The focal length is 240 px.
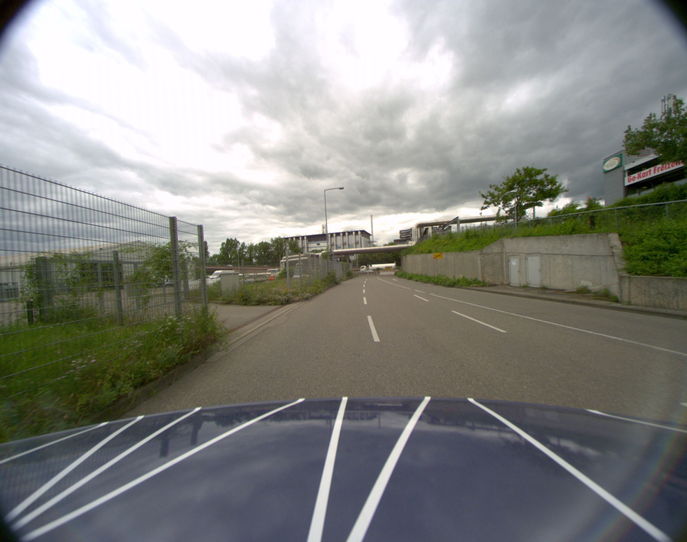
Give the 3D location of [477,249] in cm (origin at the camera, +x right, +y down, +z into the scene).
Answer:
(1016, -163, 1846)

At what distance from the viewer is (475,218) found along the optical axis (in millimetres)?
43412

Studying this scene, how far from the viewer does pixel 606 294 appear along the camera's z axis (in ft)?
33.0

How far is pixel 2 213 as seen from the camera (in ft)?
7.84

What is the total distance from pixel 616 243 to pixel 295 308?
13330 mm

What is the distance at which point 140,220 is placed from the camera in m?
3.99

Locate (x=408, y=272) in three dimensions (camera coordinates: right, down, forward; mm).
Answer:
(9168, 288, 34438)

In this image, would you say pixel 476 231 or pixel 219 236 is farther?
pixel 476 231

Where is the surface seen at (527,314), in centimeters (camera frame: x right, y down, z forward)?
(598, 143, 790)

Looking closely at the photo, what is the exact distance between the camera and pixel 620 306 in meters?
7.99

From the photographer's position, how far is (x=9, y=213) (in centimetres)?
246

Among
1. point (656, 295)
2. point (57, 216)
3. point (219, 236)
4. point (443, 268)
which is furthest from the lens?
point (443, 268)

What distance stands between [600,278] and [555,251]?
2526 millimetres

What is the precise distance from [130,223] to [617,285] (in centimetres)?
1399

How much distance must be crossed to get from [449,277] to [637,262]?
1325 centimetres

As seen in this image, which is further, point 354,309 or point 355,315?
point 354,309

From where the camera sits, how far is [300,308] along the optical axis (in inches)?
438

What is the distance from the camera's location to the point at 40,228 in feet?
8.71

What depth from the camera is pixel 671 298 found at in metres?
6.99

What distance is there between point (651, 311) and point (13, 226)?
43.9 ft

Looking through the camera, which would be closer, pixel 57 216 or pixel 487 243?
pixel 57 216

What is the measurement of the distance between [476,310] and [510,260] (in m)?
10.2

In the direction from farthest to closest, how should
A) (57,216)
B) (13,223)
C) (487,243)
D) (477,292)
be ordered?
1. (487,243)
2. (477,292)
3. (57,216)
4. (13,223)
